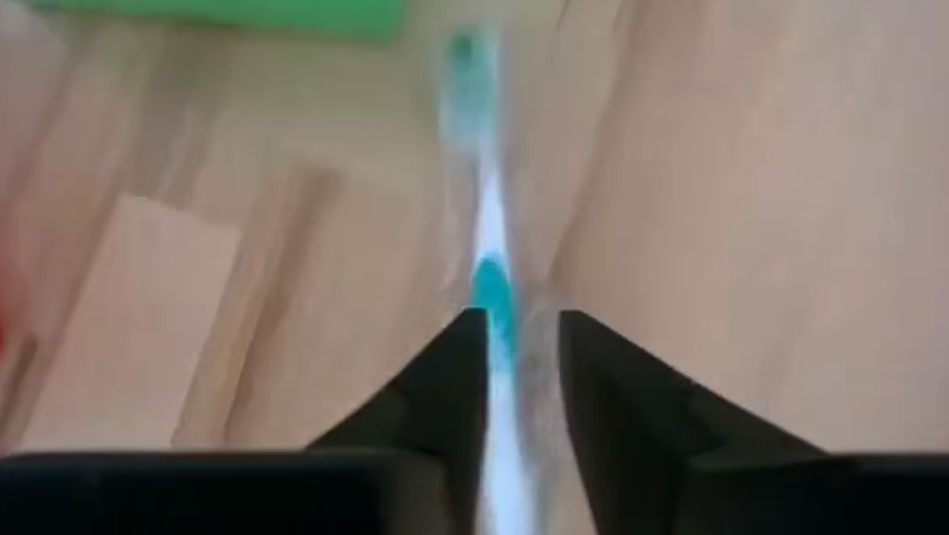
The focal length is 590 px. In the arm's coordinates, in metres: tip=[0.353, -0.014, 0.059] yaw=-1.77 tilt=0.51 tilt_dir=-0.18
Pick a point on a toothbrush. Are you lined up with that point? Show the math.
Toothbrush: pixel (480, 252)
Where the gripper would land: (509, 338)
Offset right in the picture ≈ -0.008 m
Offset up in the picture ≈ 0.026 m
Picture right, in the arm's axes = (cos(yaw), sin(yaw)) = (cos(-1.77), sin(-1.77)) = (-0.198, -0.980)
Picture up, in the arm's axes = (-sin(yaw), cos(yaw)) = (0.980, -0.198)
Move = offset right × picture right + offset up × picture up = -0.008 × (-0.198, -0.980) + 0.026 × (0.980, -0.198) = (0.027, 0.003) m
New position = tip + move = (0.353, -0.014) + (0.027, 0.003) = (0.380, -0.011) m
Distance to move = √(0.027² + 0.003²) = 0.027 m
Lined up (within 0.02 m)? 0.027 ≥ 0.02, so no
